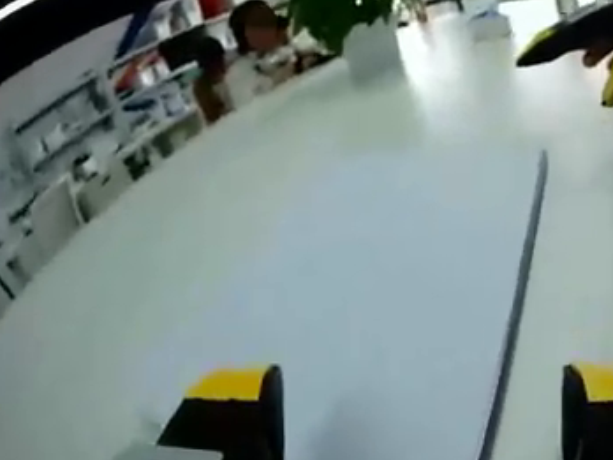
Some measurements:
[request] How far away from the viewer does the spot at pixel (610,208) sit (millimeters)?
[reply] 179 millimeters or so.
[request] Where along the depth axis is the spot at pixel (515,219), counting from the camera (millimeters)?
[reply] 194 millimeters.
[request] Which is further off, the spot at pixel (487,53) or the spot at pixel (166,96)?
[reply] The spot at pixel (166,96).
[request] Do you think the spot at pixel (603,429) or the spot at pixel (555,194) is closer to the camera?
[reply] Going with the spot at pixel (603,429).
